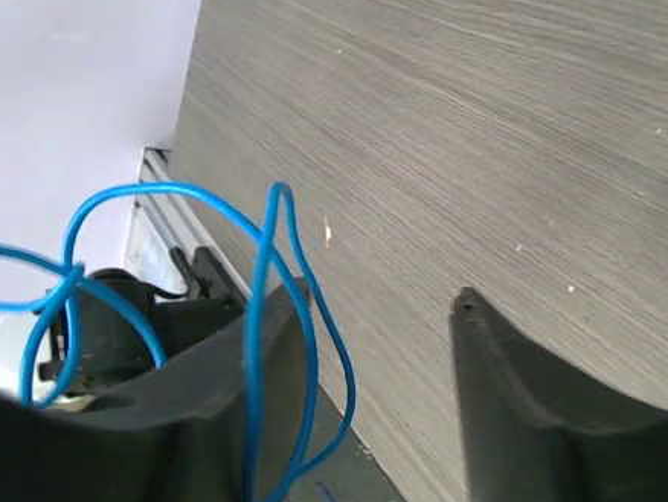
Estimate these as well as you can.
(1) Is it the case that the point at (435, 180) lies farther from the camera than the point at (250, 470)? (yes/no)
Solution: yes
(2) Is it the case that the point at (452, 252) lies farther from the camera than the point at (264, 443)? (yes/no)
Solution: yes
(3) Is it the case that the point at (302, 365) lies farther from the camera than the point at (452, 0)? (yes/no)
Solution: no
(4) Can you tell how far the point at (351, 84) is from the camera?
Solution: The depth is 0.398 meters.
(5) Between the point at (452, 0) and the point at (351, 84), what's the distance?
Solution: roughly 0.098 meters
